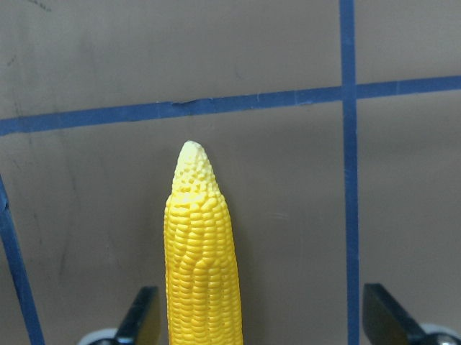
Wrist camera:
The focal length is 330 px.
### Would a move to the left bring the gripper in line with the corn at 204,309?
Yep.

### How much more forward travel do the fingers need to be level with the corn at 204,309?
I'd say 0.034 m.

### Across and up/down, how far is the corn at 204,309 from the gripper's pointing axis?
Move the gripper 0.029 m to the left and 0.026 m down.

